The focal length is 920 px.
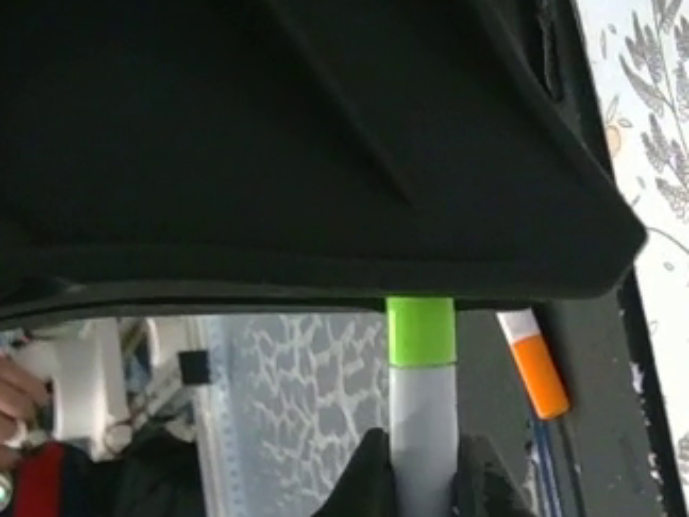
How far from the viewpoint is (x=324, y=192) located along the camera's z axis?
0.342 ft

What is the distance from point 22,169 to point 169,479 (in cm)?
92.6

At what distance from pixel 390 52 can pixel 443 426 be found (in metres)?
0.054

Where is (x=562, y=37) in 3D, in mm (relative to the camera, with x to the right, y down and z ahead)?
(80, -80, 335)

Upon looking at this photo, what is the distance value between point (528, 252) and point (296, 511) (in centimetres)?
51.5

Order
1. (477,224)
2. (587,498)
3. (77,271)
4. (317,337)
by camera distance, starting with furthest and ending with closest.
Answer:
(317,337) → (587,498) → (477,224) → (77,271)

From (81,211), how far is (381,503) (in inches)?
1.79

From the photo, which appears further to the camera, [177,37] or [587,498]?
[587,498]

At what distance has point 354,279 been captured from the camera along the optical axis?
103 millimetres

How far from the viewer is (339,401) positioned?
1.732ft

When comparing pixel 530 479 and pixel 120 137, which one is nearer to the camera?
pixel 120 137

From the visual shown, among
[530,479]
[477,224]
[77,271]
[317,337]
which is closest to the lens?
[77,271]

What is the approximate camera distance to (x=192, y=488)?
0.920 metres

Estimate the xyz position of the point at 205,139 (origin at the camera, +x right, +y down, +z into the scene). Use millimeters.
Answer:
(-14, -12, 99)

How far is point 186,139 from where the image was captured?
98mm

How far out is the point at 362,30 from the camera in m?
0.110

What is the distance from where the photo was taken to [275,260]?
0.320 feet

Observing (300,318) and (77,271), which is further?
(300,318)

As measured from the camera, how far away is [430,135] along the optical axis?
112 mm

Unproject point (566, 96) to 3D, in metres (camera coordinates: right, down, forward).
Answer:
(0.081, -0.058, 0.332)

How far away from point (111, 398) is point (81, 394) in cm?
3.9

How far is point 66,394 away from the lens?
1015mm

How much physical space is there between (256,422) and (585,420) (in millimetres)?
377
